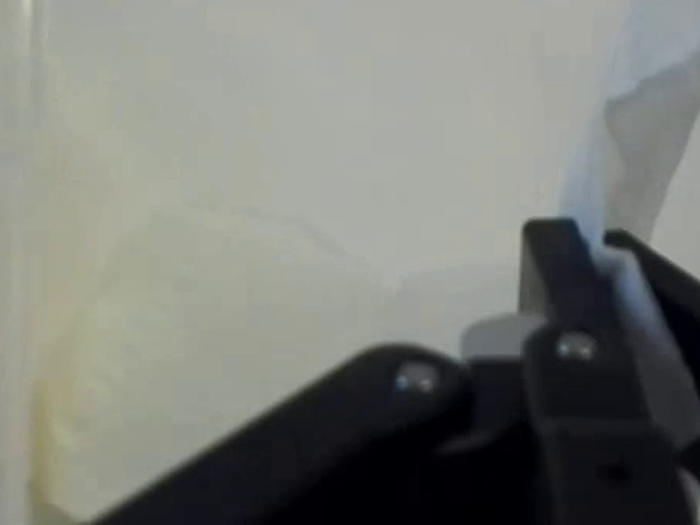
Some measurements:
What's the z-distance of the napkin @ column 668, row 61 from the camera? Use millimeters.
Approx. 166 mm.

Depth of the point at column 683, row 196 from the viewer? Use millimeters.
Approx. 312 mm.

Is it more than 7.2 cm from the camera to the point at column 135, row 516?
Yes.

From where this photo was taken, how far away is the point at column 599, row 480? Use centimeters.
Approx. 9.7 cm.

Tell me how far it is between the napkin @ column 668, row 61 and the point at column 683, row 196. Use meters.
Approx. 0.153 m.

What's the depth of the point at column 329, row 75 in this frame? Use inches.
Approx. 12.3 in.

